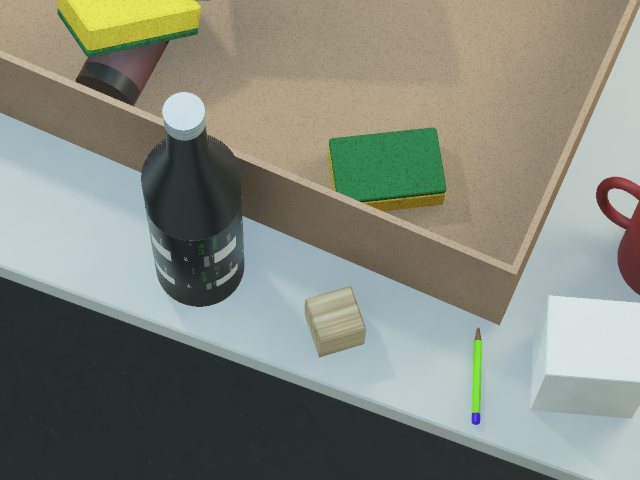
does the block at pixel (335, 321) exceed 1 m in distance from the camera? yes
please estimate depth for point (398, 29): Its depth is about 1.69 m.
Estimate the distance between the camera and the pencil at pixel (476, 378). Its depth is about 1.56 m.
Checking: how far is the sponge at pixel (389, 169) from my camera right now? Its depth is about 1.60 m.
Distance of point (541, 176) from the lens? Somewhere near 1.64 m.
